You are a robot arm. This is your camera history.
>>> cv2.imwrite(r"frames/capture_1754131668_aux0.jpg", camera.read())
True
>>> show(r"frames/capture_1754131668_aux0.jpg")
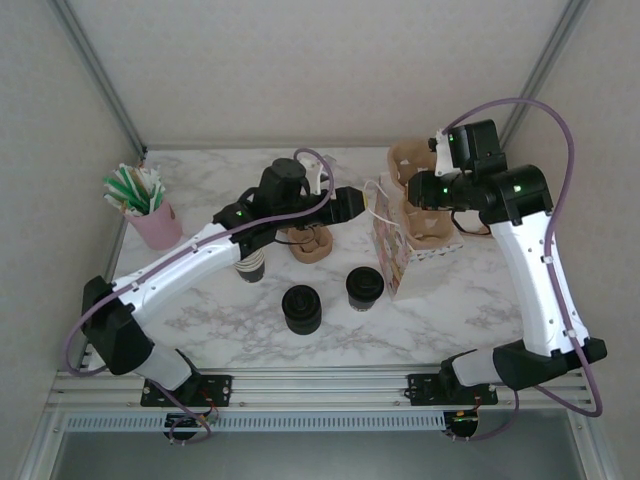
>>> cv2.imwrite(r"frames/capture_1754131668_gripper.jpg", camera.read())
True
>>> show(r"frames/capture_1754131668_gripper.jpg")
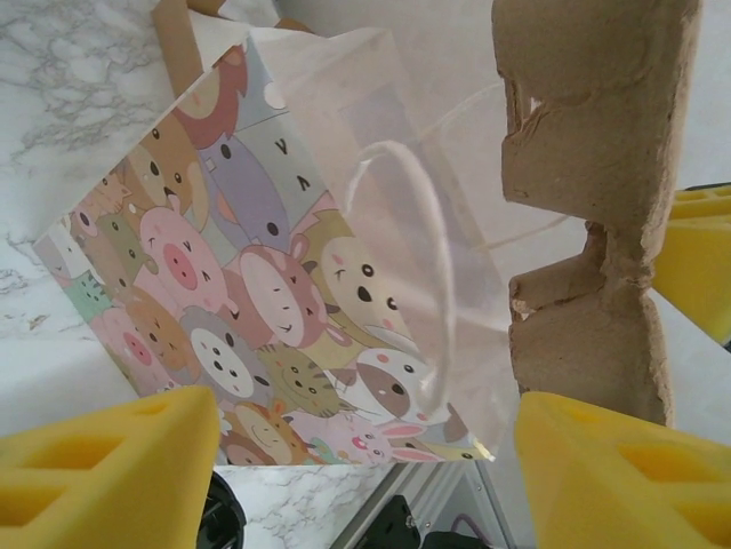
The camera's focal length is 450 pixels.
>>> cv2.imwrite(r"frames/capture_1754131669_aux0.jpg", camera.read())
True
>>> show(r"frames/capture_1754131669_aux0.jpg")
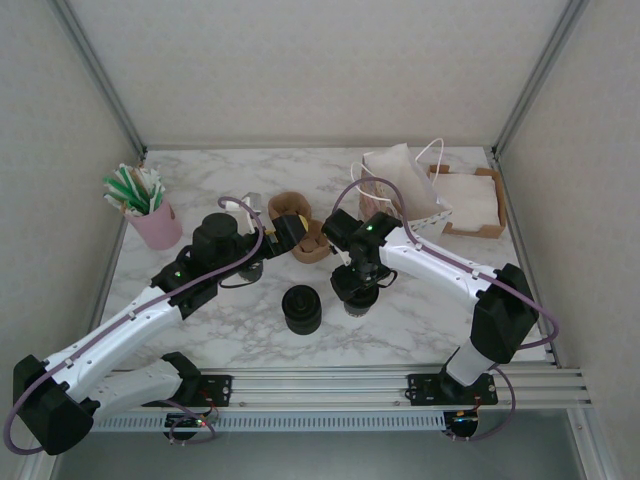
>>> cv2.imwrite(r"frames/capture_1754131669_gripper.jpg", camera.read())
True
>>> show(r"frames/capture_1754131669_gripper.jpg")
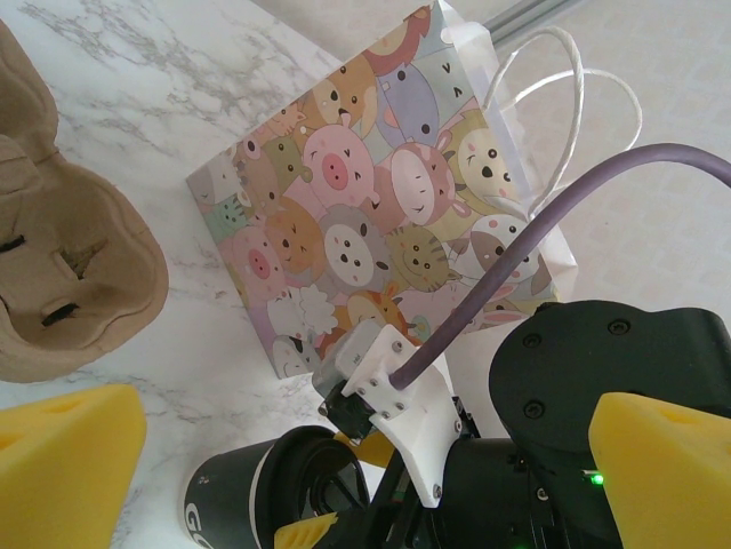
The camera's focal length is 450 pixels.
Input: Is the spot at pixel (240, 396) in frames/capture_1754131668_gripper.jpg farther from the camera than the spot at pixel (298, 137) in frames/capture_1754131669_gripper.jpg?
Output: nope
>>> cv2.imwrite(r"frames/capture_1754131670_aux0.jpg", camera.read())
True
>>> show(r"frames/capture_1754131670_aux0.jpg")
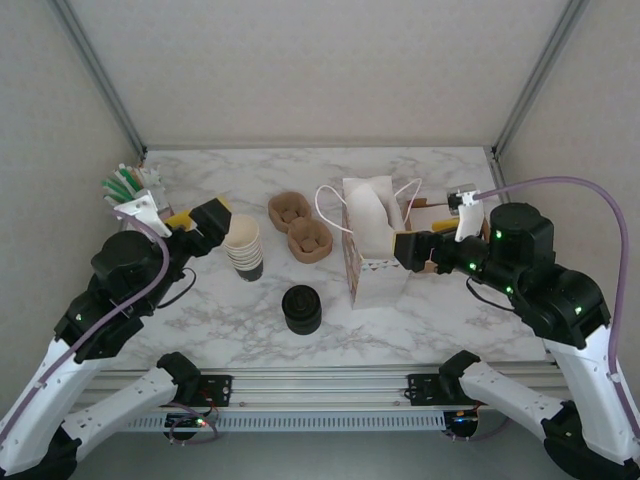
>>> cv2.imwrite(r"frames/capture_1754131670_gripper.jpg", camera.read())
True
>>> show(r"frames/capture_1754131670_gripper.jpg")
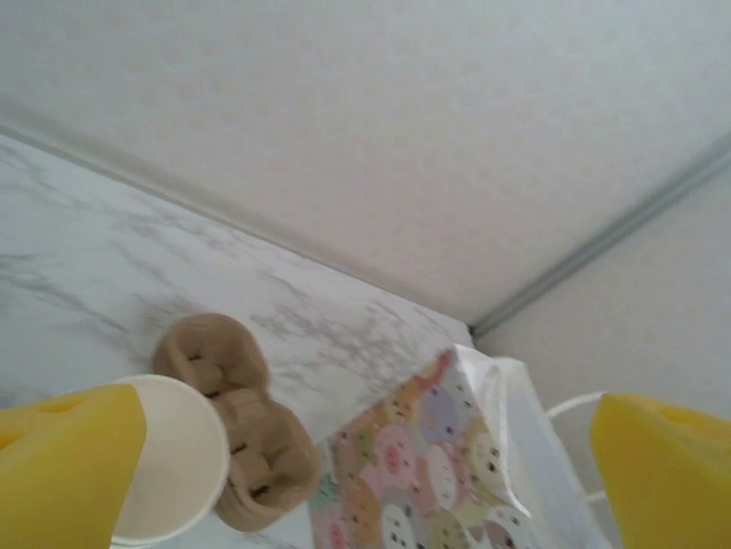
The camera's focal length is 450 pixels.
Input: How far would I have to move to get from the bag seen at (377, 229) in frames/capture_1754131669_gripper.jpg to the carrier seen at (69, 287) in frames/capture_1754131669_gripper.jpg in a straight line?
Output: approximately 200 mm
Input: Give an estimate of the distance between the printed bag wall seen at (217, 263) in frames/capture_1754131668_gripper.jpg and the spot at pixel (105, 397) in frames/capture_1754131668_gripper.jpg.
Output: approximately 194 mm
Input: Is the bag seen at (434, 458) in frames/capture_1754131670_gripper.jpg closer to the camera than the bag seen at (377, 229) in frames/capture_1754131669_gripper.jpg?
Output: nope
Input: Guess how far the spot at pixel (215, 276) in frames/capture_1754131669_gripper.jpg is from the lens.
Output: approximately 405 mm
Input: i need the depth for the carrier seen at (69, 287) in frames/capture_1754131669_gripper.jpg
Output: approximately 268 mm
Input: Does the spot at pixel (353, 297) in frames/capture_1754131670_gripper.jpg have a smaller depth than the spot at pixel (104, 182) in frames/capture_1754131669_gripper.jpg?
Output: nope
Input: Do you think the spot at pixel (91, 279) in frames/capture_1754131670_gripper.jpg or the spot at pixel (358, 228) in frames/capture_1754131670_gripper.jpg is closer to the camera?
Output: the spot at pixel (91, 279) in frames/capture_1754131670_gripper.jpg
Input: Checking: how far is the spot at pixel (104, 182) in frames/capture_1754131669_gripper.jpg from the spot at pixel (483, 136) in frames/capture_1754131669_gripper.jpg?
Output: approximately 229 mm
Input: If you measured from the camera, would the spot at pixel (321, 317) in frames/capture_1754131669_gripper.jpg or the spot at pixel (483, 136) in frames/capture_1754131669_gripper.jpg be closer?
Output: the spot at pixel (483, 136) in frames/capture_1754131669_gripper.jpg
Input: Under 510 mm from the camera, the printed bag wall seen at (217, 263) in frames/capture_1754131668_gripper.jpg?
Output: yep
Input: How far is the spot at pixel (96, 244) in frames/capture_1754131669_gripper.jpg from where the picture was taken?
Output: approximately 271 mm
